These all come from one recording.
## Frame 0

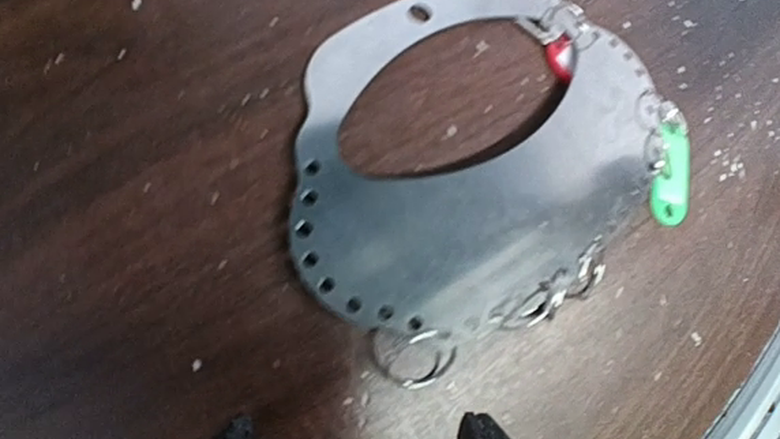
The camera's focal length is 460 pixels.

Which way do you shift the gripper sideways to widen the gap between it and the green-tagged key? left
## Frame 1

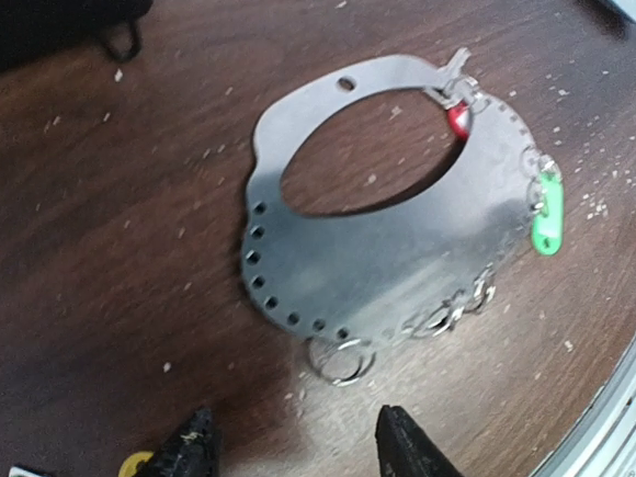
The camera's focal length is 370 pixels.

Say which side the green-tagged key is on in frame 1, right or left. right
